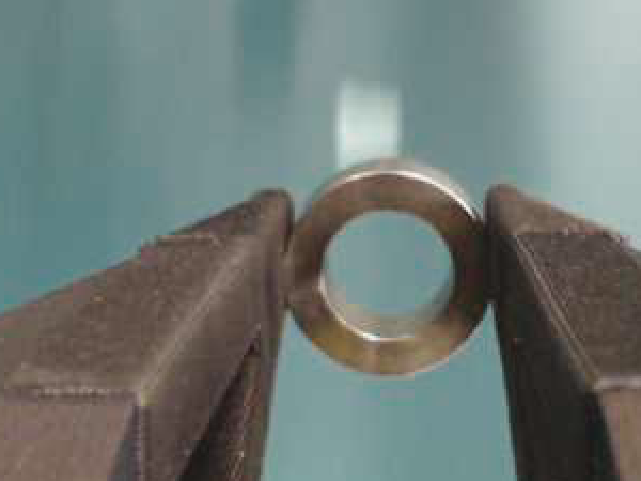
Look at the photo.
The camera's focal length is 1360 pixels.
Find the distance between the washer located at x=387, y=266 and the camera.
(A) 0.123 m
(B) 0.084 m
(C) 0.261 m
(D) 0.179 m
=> (C) 0.261 m
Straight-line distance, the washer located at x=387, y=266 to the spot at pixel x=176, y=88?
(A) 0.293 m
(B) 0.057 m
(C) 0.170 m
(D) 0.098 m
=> (B) 0.057 m
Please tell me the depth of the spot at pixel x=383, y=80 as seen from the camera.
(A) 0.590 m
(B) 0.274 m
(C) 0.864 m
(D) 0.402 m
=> (B) 0.274 m
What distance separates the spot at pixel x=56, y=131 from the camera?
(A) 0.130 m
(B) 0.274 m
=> (B) 0.274 m
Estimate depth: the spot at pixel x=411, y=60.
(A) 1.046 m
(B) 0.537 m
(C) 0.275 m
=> (C) 0.275 m
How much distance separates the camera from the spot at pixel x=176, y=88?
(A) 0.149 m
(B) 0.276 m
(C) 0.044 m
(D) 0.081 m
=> (B) 0.276 m
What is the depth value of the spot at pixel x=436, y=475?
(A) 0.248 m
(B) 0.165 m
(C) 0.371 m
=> (A) 0.248 m
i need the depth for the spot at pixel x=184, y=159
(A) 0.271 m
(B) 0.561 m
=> (A) 0.271 m
